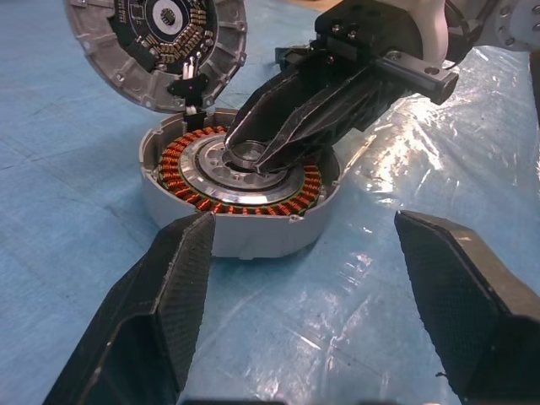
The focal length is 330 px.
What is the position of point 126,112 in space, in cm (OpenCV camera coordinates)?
(-10.2, -6.3, 23.0)

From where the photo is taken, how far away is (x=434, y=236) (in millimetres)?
80

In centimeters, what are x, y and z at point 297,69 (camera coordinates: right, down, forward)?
(1.3, -7.0, 17.4)

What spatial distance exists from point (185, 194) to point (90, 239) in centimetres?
4.8

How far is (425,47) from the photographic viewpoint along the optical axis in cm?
16.8

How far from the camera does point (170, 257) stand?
0.072 metres

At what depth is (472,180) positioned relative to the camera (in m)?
0.242

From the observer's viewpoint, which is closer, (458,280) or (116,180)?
(458,280)

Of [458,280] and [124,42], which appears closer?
[458,280]

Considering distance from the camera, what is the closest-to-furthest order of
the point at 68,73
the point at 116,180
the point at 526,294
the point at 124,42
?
the point at 526,294
the point at 124,42
the point at 116,180
the point at 68,73

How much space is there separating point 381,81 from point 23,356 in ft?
0.582

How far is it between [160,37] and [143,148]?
5.7 cm

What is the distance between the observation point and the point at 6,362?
10.6 cm

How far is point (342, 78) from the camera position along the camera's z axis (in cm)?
15.8

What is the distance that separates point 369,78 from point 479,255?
0.110 meters

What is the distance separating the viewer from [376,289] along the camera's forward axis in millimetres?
157

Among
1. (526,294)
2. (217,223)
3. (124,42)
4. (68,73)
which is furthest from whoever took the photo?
(68,73)

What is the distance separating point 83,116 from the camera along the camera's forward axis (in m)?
0.218

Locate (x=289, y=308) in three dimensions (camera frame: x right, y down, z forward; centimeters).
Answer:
(0.7, 4.5, 14.2)

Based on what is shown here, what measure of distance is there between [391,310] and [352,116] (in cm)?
9.0

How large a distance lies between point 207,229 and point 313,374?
2.75 inches

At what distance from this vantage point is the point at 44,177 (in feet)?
0.556

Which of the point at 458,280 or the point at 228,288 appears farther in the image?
the point at 228,288
